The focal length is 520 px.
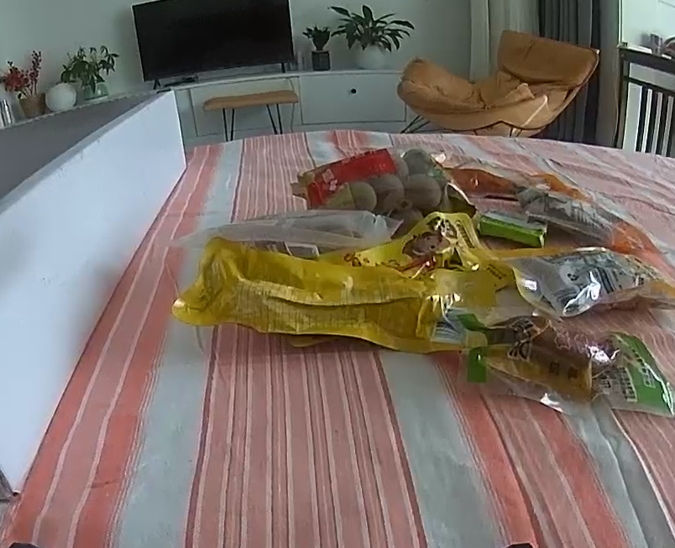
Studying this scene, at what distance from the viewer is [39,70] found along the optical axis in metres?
2.58

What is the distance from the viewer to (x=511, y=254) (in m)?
0.33

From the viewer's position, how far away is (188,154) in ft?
2.13

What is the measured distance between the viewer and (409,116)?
276.6 centimetres

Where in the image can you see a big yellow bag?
[312, 292]

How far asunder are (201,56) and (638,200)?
8.886 ft

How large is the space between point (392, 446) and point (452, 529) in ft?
0.15

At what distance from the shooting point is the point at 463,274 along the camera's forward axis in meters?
0.29

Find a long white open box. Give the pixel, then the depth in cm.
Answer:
(60, 258), 24.1 cm

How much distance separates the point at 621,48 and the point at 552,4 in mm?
482

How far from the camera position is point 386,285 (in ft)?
0.88

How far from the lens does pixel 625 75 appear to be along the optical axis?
209.9 centimetres

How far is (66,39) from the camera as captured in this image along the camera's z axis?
254.3cm

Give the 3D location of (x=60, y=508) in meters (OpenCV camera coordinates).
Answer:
(-0.108, 0.088, 0.165)

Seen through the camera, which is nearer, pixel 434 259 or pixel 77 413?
pixel 77 413

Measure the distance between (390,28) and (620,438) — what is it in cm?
294.0

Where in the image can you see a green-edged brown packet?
(572, 367)

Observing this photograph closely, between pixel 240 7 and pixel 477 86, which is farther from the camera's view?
pixel 240 7

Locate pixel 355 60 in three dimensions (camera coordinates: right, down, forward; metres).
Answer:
(0.132, -1.232, 2.796)

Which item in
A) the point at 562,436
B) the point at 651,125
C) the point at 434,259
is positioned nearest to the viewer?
the point at 562,436
